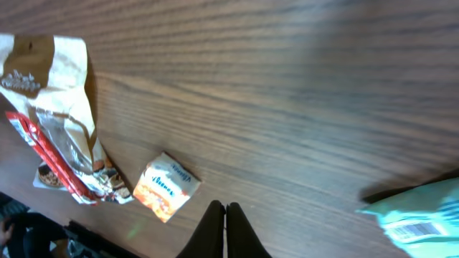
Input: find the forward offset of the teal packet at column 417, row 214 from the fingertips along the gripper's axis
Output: 3 centimetres from the fingertips.
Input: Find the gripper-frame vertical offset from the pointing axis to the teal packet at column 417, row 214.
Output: The gripper should go 3 centimetres down.
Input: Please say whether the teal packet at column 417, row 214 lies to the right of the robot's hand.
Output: Yes
